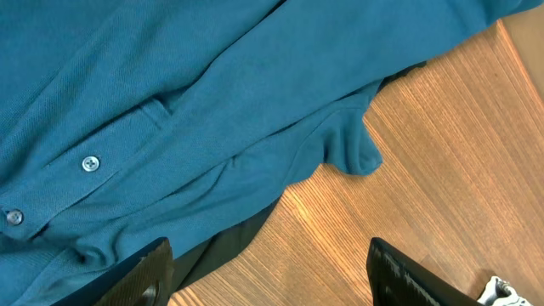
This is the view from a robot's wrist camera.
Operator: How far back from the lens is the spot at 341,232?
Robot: 30.1 centimeters
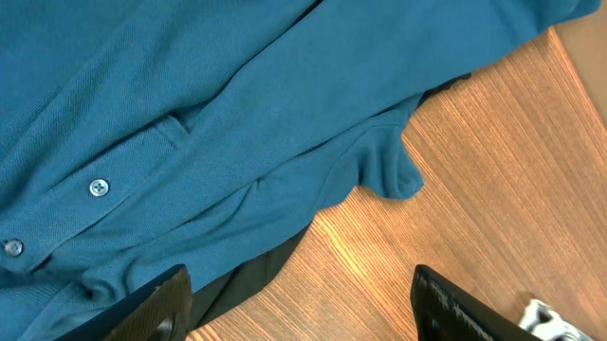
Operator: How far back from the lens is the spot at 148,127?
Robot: 21.1 centimeters
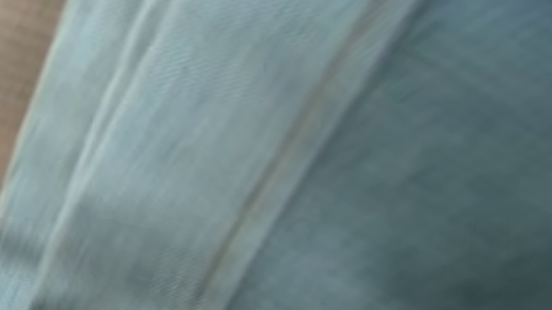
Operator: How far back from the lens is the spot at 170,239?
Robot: 11.2 centimeters
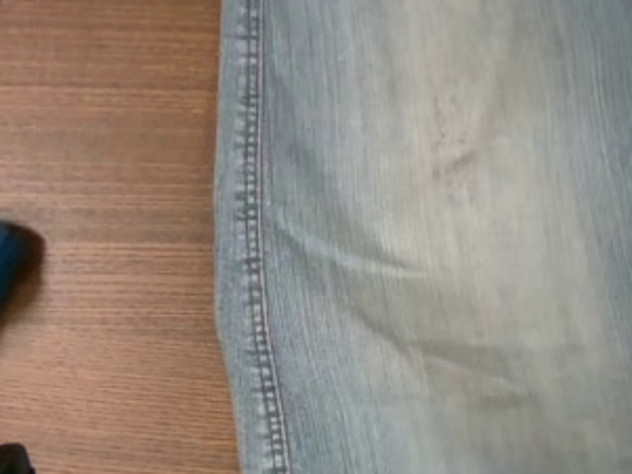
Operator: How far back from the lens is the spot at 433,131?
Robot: 29.6 centimeters
